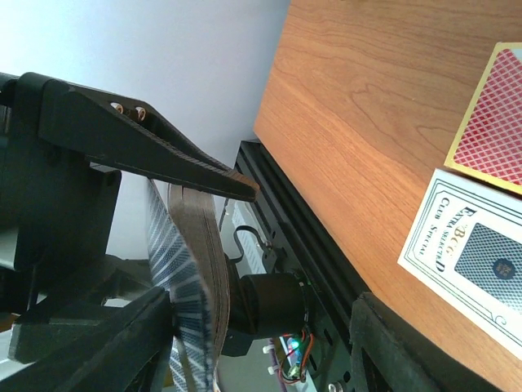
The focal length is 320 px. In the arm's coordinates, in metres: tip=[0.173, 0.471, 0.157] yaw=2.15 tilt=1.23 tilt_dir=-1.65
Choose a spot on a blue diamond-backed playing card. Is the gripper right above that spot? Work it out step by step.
Blue diamond-backed playing card: at (462, 247)
Spot straight below the gripper: (515, 290)
Offset right in the picture ≈ -0.022 m
Offset up in the picture ≈ 0.019 m
Picture right, in the arm's axes = (cos(yaw), sin(yaw)) = (cos(2.15), sin(2.15)) = (-0.547, 0.837)
Picture up, in the arm's axes = (-sin(yaw), cos(yaw)) = (-0.837, -0.547)
Move = offset right × picture right + offset up × picture up = -0.022 × (-0.547, 0.837) + 0.019 × (-0.837, -0.547) = (-0.004, -0.029) m
New position = tip + move = (0.173, 0.471) + (-0.004, -0.029) = (0.169, 0.442) m
Distance to move = √((-0.004)² + (-0.029)²) = 0.029 m
Lined up (within 0.02 m)? 0.029 ≥ 0.02, so no
